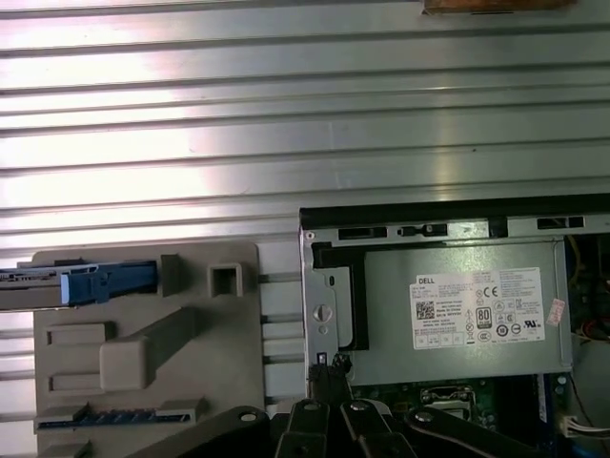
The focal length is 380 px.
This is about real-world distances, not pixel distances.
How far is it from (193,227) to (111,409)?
18.9cm

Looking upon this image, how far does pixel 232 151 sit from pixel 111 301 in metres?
0.185

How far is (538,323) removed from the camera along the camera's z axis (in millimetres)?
216

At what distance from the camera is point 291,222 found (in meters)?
0.373

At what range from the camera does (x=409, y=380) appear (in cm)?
21.4

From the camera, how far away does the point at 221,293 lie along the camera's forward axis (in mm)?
347

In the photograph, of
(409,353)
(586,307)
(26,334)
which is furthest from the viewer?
(26,334)

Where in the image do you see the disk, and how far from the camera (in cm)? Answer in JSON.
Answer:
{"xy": [96, 282], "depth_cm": 23.1}

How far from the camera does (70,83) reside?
1.223 feet

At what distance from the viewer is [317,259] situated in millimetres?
204

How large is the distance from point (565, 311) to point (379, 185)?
200 mm

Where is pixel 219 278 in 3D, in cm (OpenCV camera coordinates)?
(-7.7, 4.0, 34.0)

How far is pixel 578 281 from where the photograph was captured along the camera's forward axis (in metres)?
0.327

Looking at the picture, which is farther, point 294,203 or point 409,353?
point 294,203

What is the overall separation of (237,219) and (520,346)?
25.9cm

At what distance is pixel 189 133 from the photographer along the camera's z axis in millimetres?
373

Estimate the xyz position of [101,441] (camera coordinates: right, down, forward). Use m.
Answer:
(-0.193, 0.197, 0.353)
